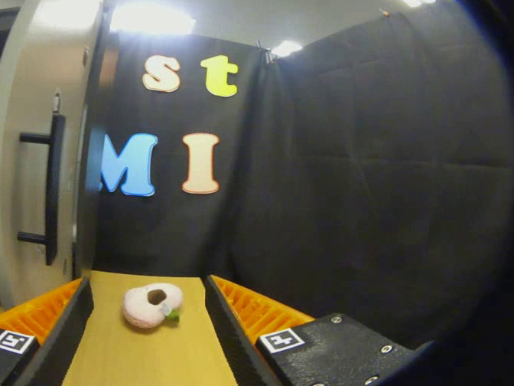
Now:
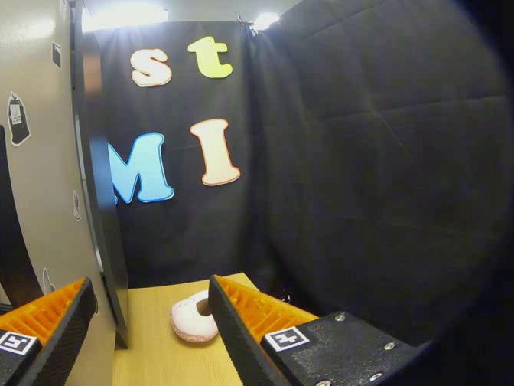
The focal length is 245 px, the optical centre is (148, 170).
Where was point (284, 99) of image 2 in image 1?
[277, 125]
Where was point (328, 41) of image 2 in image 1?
[330, 77]
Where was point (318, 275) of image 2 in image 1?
hidden
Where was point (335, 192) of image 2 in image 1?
[305, 215]
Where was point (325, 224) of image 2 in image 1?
[290, 245]
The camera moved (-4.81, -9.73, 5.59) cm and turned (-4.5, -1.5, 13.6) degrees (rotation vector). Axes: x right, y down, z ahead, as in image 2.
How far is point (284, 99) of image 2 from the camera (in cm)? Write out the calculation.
Same point in image 1: (277, 125)
Lens distortion: too large to triangulate
Depth ≈ 86.1 cm
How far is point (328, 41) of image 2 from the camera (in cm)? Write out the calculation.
Same point in image 1: (330, 77)
Lens distortion: too large to triangulate
Depth ≈ 60.6 cm
